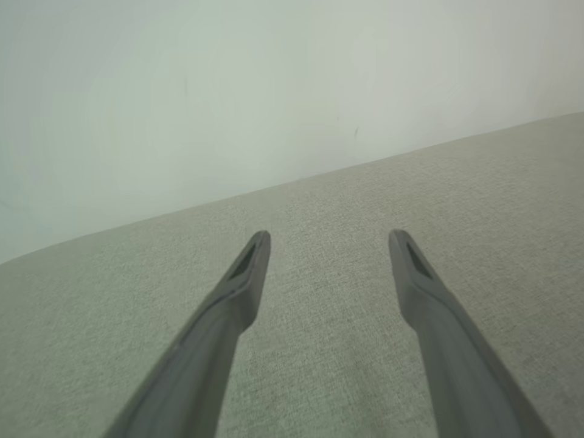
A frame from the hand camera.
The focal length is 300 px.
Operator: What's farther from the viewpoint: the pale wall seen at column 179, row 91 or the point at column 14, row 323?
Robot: pale wall seen at column 179, row 91
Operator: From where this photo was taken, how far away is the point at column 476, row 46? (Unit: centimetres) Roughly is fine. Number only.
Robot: 55
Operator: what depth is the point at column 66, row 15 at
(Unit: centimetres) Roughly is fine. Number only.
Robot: 42
